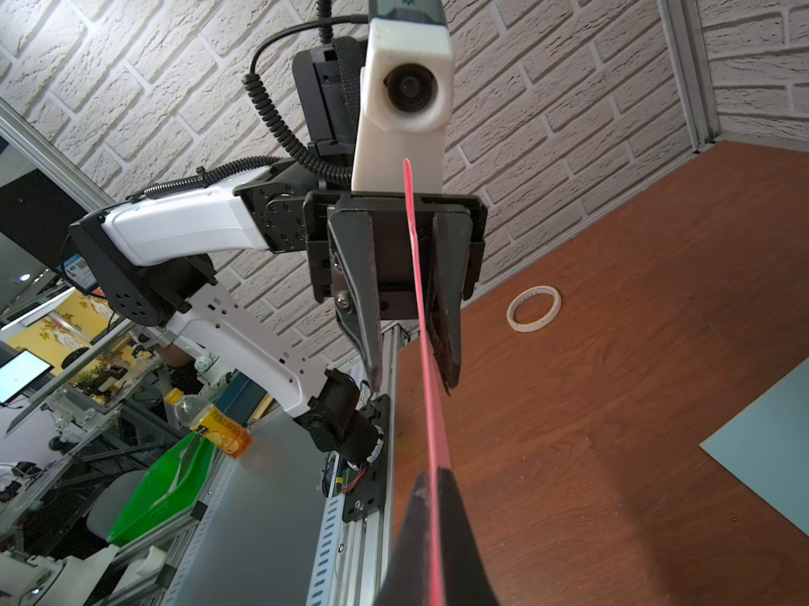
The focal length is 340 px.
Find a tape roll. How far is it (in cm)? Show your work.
Pixel: (536, 291)
Edge pixels: (508, 322), (560, 295)
Apparent span = √((560 − 508)² + (322 − 295)²) = 59 px
Physical span ≈ 9.3 cm
Distance from the camera = focal length × physical span ÷ apparent span = 340 × 9.3 ÷ 59 = 53.6 cm
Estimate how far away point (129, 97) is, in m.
0.576
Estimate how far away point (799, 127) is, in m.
0.483
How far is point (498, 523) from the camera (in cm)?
35.7
